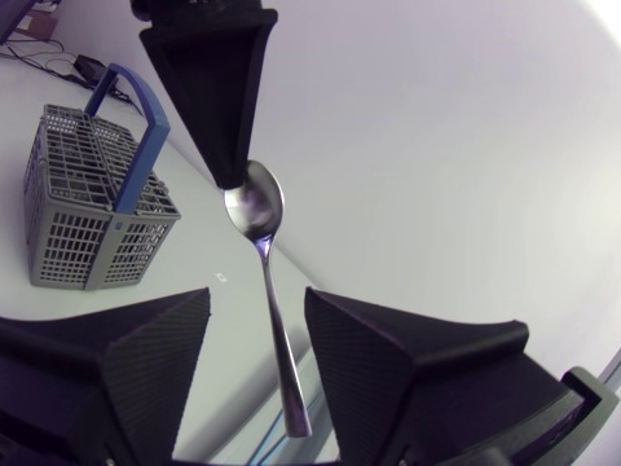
Of the spot at pixel (x=119, y=67) and the spot at pixel (x=478, y=300), which one is farther from the camera?
Answer:
I'd go with the spot at pixel (x=478, y=300).
Of the spot at pixel (x=111, y=143) and the spot at pixel (x=70, y=203), which one is farther from the camera?
Answer:
I'd go with the spot at pixel (x=111, y=143).
Of the spot at pixel (x=298, y=80) and the spot at pixel (x=374, y=401), which one is farther from the camera?
Answer:
I'd go with the spot at pixel (x=298, y=80).
How far is the spot at pixel (x=26, y=203) located from the spot at pixel (x=111, y=143)?
Answer:
Best guess: 0.14 m.
